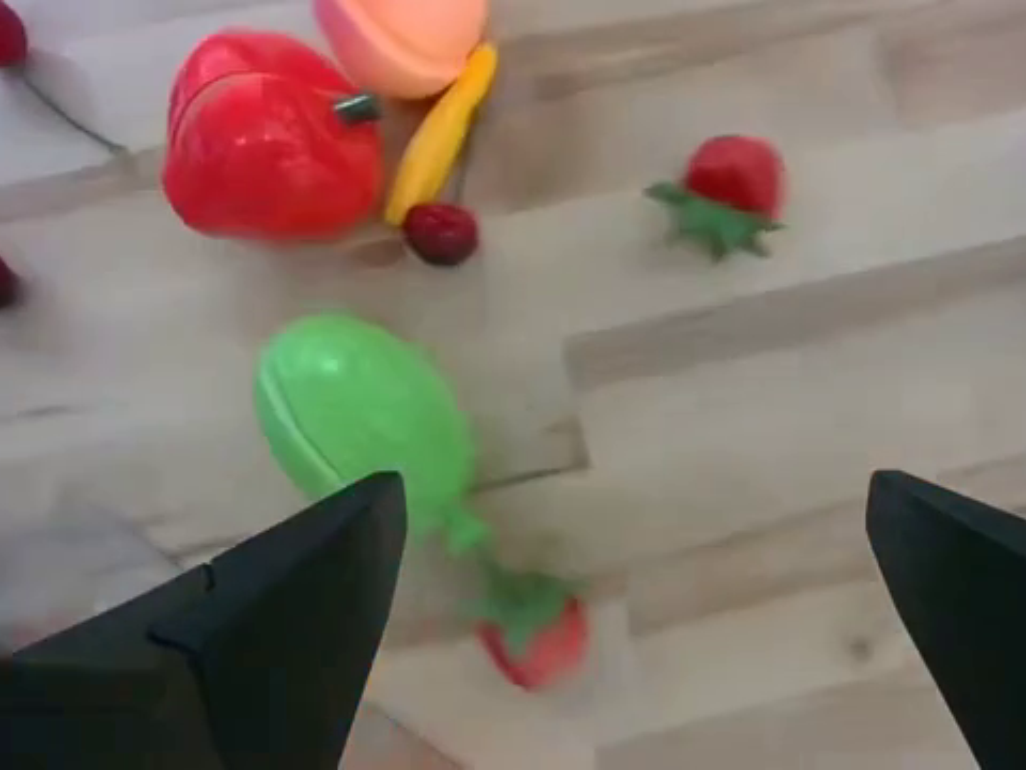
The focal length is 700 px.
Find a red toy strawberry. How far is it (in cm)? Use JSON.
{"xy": [725, 202], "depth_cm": 21.3}
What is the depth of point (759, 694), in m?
0.227
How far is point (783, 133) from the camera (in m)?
0.239
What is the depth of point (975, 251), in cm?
23.9
